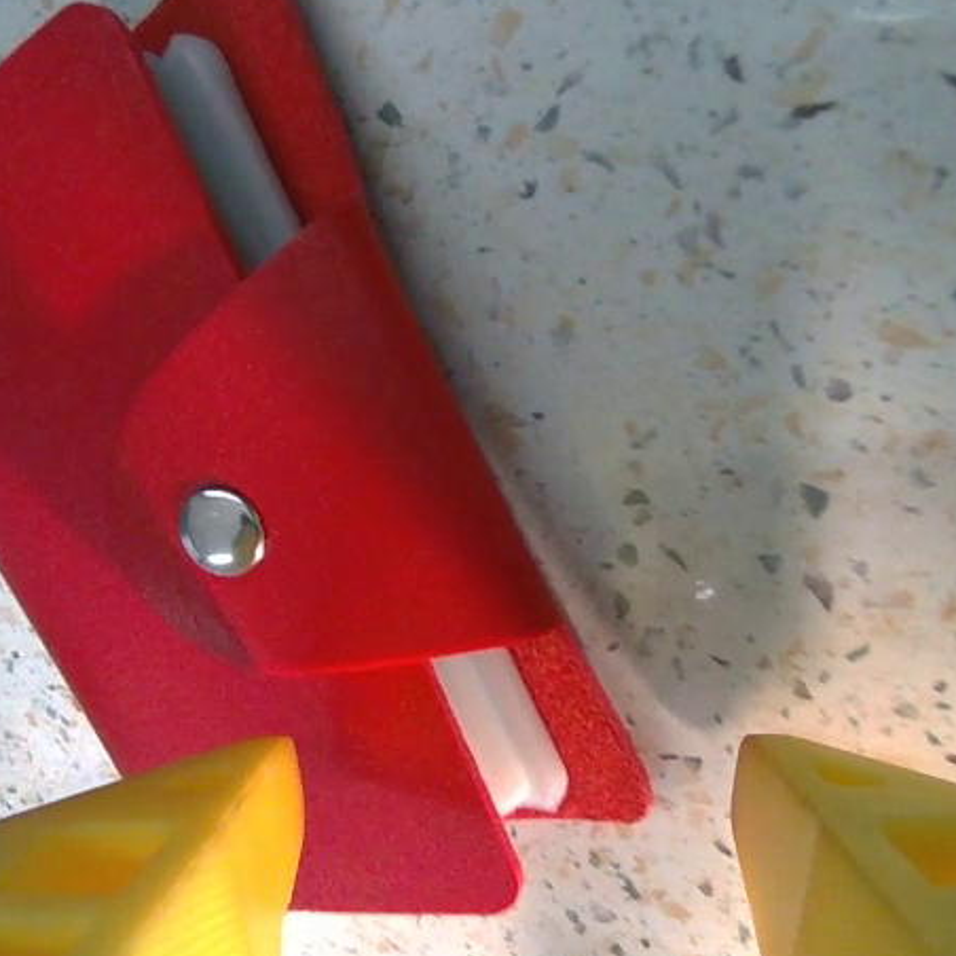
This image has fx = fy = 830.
Q: How much should the claw move across and up or down to aim at the glossy red wallet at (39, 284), in mm? Leave out the unit. Positive means right and up.
A: -54, 50
Q: What forward advance puts the fingertips level with the glossy red wallet, in mm? Leave out the unit.
A: 24
